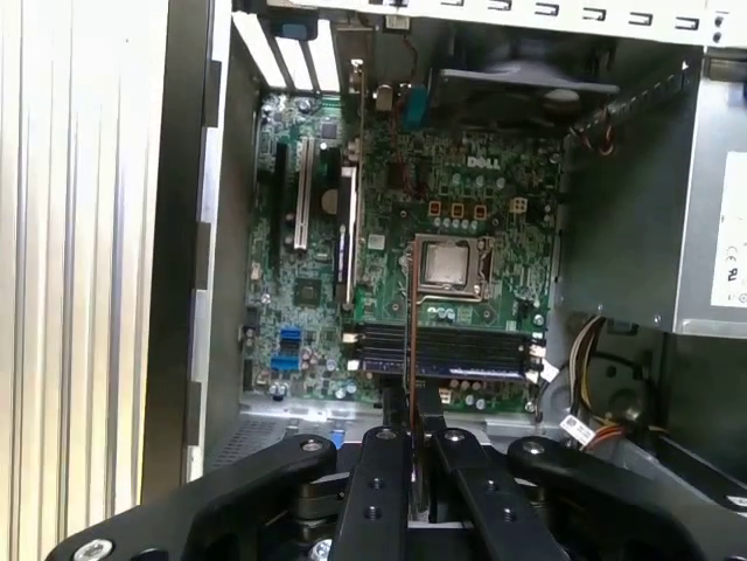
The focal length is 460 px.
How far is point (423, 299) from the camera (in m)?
0.372
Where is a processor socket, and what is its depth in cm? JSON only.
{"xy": [455, 263], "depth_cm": 37.1}
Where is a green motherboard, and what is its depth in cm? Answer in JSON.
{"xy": [473, 193], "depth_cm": 37.3}
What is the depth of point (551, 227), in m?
0.375
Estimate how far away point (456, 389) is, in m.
0.379
